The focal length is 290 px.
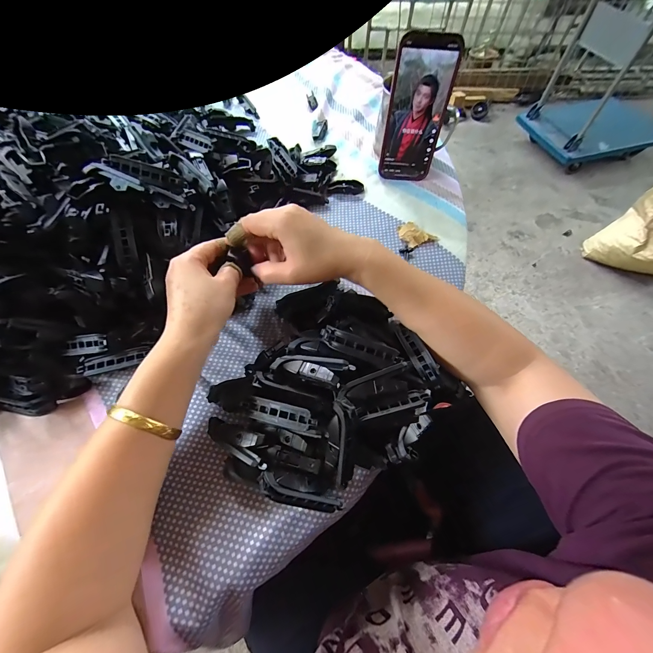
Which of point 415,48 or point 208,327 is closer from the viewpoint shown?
point 208,327

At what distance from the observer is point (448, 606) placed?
0.248m

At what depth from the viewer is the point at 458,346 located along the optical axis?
0.289 m

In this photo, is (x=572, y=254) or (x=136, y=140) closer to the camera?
(x=136, y=140)

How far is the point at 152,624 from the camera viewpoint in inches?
8.34

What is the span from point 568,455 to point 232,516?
0.265m

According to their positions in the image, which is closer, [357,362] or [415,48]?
[357,362]

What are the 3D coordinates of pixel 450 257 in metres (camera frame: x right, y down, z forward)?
(0.161, -0.090, 0.381)

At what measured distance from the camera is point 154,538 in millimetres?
238

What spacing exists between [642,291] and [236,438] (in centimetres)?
198.3

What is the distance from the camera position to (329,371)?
0.251 meters

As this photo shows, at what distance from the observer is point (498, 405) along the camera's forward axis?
0.942 feet

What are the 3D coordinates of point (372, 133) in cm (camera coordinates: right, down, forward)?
(8.0, -33.5, 50.9)

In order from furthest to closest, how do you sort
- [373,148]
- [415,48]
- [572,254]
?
[572,254] → [373,148] → [415,48]

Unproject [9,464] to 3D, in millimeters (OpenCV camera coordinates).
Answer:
(-273, 119, 252)

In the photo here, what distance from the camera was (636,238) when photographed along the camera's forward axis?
131.4cm

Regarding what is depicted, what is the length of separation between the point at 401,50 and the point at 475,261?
4.157ft

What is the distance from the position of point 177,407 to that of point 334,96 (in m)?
0.617

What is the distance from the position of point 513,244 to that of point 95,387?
179.3 centimetres

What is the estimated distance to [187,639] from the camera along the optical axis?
0.218 meters

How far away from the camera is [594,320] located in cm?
129.6

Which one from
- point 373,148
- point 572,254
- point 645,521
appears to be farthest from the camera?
point 572,254

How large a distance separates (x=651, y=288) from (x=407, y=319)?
1.862 meters
